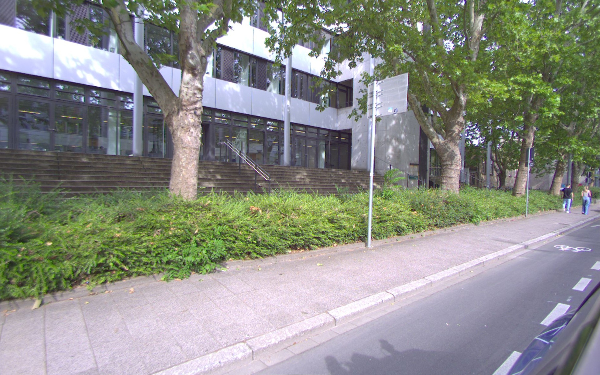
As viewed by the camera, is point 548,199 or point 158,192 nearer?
point 158,192

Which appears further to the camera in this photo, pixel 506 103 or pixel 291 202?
pixel 506 103

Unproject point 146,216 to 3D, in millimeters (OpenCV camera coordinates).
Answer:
(-2170, 449, 4510)

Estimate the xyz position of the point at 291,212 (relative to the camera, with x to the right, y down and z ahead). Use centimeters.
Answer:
(-8, 56, 623)

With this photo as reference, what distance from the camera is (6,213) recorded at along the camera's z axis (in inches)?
128

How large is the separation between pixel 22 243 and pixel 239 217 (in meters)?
2.81

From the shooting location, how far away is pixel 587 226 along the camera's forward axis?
12749mm

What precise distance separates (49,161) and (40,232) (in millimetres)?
7898

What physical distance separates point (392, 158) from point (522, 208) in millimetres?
8780

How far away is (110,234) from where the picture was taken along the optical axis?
12.4ft

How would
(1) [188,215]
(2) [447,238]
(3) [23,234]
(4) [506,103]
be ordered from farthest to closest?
(4) [506,103]
(2) [447,238]
(1) [188,215]
(3) [23,234]

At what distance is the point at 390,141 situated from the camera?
21.9m

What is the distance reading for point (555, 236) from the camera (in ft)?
32.5

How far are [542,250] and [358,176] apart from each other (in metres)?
11.7

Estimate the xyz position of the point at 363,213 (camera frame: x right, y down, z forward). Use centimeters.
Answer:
(159, 68, 733)

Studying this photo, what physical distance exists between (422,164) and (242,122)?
14.2m

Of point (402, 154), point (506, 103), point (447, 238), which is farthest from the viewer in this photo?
point (402, 154)

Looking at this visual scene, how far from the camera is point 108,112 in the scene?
15.6 metres

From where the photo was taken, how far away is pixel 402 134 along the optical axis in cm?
2231

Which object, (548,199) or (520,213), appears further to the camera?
(548,199)

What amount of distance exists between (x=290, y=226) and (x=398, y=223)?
344 centimetres

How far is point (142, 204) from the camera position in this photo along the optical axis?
4.79 m

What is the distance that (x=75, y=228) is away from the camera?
12.3ft
